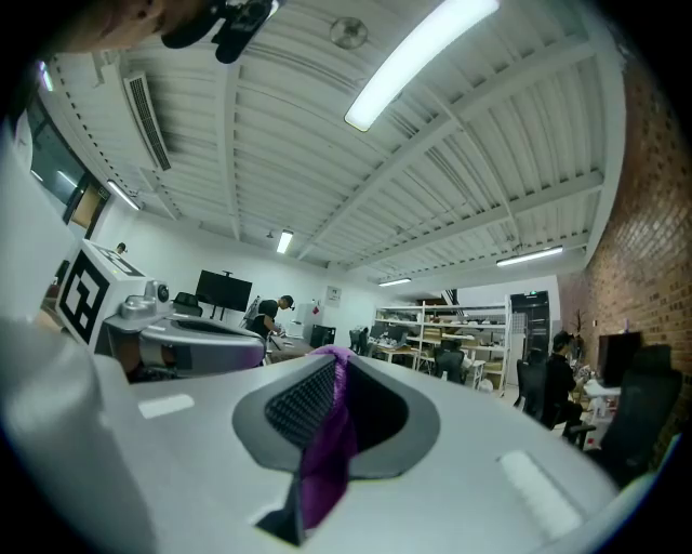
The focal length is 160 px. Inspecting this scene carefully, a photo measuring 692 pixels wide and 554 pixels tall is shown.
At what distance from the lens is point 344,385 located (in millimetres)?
97

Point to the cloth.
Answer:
(328,454)

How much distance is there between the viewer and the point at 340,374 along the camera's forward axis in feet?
0.322
